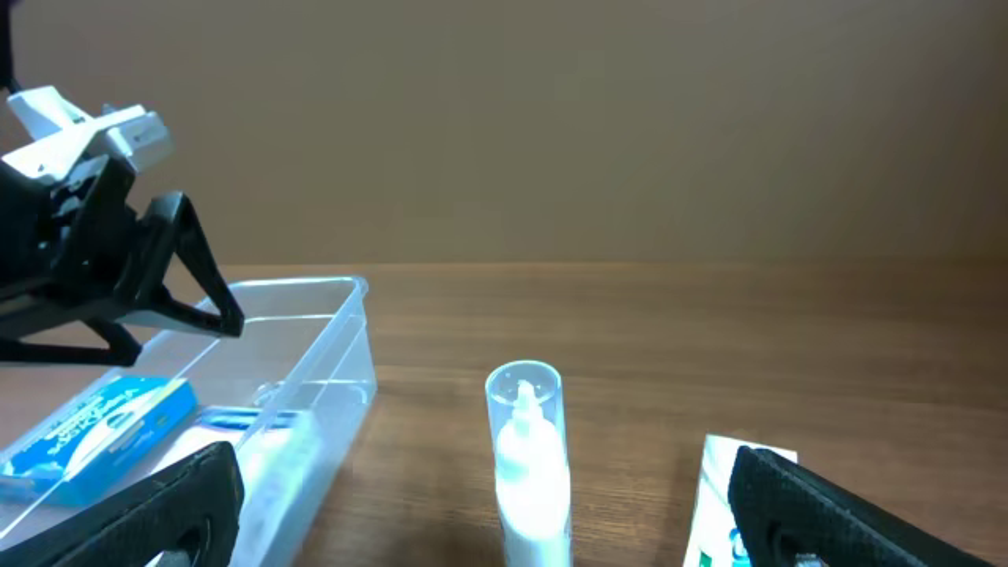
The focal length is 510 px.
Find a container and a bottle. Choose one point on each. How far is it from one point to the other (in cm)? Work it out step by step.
Container: pixel (292, 386), depth ≈ 27.9 cm
Bottle: pixel (523, 383), depth ≈ 19.6 cm
Difference in the image plane ≈ 12.4 cm
Depth difference = 27.9 - 19.6 = 8.3 cm
Straight-line distance = √(difference in the image plane² + depth difference²) = √(12.4² + 8.3²) = 14.9 cm
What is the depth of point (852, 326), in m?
0.43
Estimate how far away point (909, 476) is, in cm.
29.5
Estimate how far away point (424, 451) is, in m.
0.36
